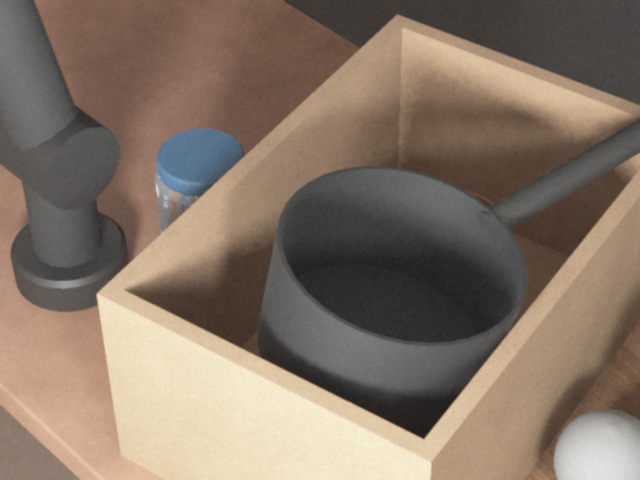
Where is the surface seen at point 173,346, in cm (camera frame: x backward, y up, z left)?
(-105.7, -7.0, 9.6)

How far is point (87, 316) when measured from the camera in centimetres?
129.4

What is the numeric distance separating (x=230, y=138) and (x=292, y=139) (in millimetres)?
65

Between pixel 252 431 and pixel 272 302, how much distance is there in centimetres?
8.7

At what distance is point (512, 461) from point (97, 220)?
0.39 metres

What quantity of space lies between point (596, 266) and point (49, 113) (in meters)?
0.41

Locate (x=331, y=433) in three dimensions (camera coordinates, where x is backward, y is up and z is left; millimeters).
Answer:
(-1010, -122, -7)

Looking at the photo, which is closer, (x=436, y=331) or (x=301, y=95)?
(x=436, y=331)

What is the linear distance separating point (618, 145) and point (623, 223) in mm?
63

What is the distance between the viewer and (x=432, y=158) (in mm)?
1359

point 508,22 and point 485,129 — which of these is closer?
point 485,129

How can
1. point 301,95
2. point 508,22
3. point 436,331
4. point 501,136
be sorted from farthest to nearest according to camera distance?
1. point 508,22
2. point 301,95
3. point 501,136
4. point 436,331

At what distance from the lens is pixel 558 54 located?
162.3cm

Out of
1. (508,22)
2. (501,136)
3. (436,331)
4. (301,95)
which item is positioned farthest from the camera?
(508,22)

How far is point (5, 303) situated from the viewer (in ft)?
4.28

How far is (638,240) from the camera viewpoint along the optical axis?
118.3cm

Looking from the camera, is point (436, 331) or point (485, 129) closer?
point (436, 331)

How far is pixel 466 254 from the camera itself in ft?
3.74

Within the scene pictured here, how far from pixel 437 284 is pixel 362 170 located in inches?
4.44

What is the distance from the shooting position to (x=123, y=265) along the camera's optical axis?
130.3 centimetres

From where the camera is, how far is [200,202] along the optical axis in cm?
113.8

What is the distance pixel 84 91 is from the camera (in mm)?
1507

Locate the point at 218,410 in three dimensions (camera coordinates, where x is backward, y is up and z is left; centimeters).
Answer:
(-107.2, -11.4, 6.8)
